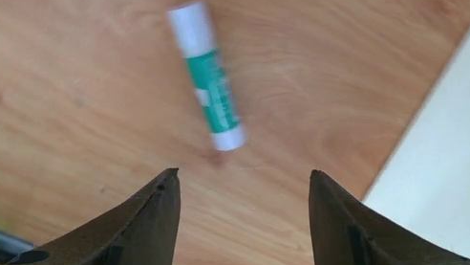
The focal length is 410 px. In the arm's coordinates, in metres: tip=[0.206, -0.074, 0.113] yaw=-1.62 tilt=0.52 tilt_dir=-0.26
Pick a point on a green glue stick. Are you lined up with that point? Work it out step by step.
Green glue stick: at (190, 21)
Spot straight below the gripper: (224, 98)
Gap right in the picture: about -0.018 m
Gap up in the picture: about 0.042 m
Picture right, in the arm's axes = (cos(yaw), sin(yaw)) = (cos(-1.62), sin(-1.62)) = (-0.049, -0.999)
Picture up, in the arm's axes = (-sin(yaw), cos(yaw)) = (0.999, -0.049)
Move = gap right * picture right + gap up * picture up = -0.018 * (-0.049, -0.999) + 0.042 * (0.999, -0.049) = (0.043, 0.016) m
Target = tip + move = (0.206, -0.074) + (0.043, 0.016) = (0.249, -0.058) m
Distance to move = sqrt(0.043^2 + 0.016^2) = 0.046 m
Lined up (within 0.02 m)? 0.046 >= 0.02, so no
